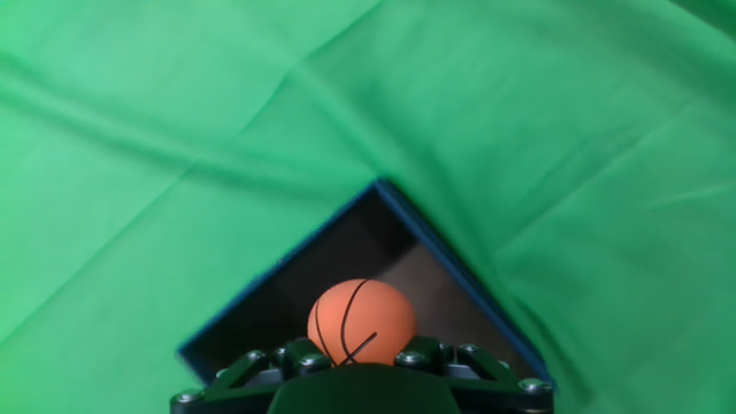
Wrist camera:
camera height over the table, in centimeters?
35.1 cm
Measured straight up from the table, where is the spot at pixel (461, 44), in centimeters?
0.0 cm
